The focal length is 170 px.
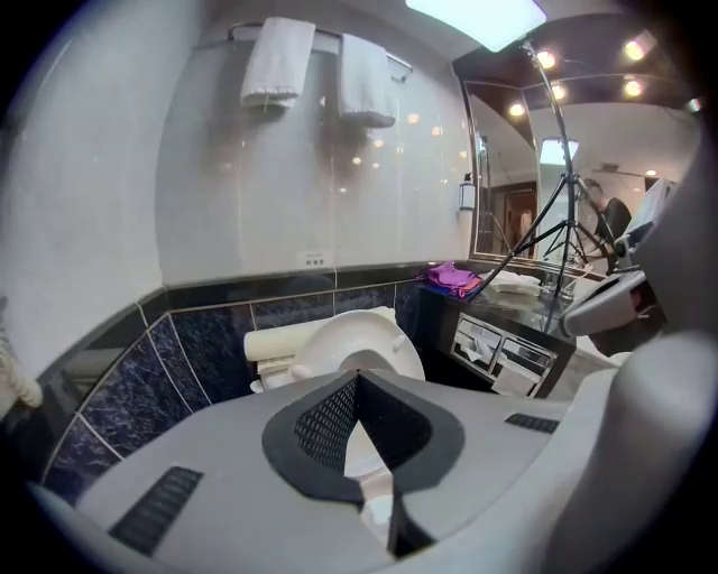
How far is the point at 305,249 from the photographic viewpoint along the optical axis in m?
0.43

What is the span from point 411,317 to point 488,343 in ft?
1.03

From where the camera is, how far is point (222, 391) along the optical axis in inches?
16.18

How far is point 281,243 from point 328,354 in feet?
0.94

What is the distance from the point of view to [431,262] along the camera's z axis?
25.39 inches

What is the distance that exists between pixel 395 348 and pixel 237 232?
45.2 cm

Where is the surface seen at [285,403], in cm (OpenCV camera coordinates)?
(-3.2, 5.4, 6.5)

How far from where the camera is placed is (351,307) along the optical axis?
536 mm

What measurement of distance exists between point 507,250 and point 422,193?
1.924 ft

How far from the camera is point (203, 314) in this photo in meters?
0.35

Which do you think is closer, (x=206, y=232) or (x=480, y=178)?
(x=206, y=232)

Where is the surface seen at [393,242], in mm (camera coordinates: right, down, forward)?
(126, -141, 544)

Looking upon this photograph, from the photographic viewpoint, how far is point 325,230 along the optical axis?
43.9 cm

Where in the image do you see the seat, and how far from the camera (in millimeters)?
[350, 331], 328 millimeters

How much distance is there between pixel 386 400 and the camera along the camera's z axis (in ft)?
0.25

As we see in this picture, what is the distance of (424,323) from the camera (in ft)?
2.16

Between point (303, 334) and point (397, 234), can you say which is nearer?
point (303, 334)
